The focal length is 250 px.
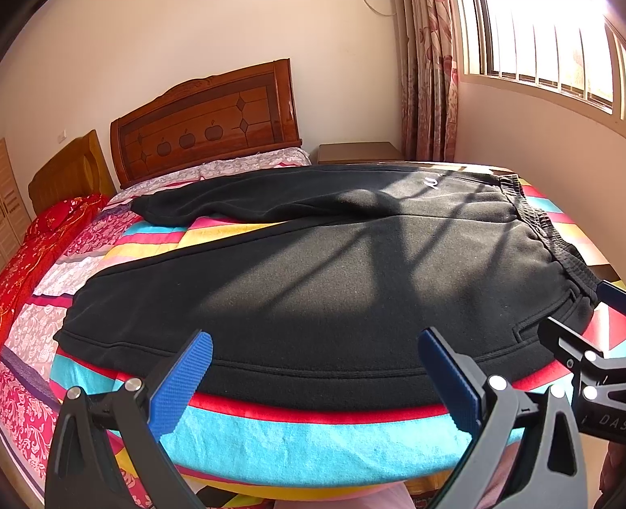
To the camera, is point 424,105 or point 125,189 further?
point 125,189

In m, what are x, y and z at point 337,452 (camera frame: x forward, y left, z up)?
(0.141, -0.018, -0.147)

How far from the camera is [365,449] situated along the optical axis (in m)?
0.14

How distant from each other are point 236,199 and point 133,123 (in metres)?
1.71

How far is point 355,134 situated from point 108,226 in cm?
162.3

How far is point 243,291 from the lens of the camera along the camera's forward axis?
0.27 meters

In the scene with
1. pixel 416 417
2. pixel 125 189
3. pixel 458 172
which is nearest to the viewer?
pixel 416 417

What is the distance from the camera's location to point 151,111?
1.26 meters

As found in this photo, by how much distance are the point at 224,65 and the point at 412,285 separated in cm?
171.5

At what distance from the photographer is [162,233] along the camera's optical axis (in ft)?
1.51

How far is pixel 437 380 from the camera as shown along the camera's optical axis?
82 mm

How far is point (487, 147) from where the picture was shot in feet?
2.56

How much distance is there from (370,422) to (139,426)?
0.17m

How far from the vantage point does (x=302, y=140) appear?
1510 millimetres

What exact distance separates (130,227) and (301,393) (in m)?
0.58

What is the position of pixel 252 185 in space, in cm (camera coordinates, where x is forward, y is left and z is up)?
(46.9, 12.0, 13.7)

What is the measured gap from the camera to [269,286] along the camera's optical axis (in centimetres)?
26.8

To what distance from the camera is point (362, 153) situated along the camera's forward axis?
1.30 meters

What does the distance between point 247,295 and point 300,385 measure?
0.12 m

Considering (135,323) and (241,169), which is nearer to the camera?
(135,323)

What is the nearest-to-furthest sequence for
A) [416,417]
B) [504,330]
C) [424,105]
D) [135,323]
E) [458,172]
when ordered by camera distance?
[416,417]
[504,330]
[135,323]
[458,172]
[424,105]

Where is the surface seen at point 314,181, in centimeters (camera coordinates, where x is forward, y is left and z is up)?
(45.9, -0.3, 13.9)
